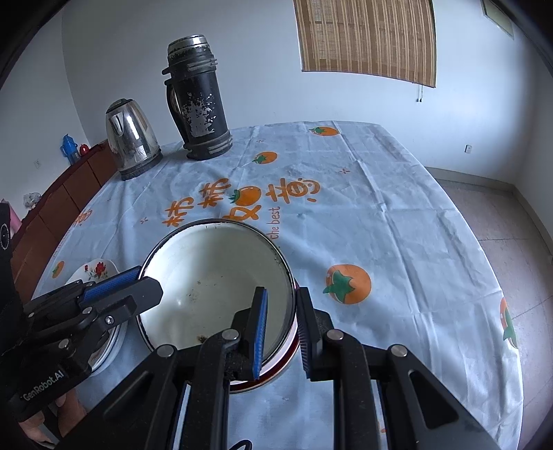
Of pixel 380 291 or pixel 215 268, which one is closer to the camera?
pixel 215 268

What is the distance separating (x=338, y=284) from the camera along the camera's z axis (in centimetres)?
22.6

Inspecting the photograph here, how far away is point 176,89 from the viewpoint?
36.7 cm

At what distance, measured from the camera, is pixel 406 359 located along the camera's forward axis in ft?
0.190

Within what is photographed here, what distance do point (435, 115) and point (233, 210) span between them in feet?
6.696

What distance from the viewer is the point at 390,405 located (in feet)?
0.155

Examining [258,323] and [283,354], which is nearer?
[258,323]

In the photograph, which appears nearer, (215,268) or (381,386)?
(381,386)

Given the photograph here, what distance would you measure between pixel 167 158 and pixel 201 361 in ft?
2.145

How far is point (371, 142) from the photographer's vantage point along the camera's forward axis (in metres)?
0.483

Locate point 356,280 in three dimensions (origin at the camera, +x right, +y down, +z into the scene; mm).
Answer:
(88, 48, 226)

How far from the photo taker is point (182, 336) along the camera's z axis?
134mm

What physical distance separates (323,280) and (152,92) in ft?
6.962

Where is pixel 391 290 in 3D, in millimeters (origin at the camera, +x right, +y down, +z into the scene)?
(127, 59, 211)

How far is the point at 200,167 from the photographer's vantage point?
1.514ft

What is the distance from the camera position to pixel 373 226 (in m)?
0.281

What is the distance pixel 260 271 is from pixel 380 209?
0.789ft

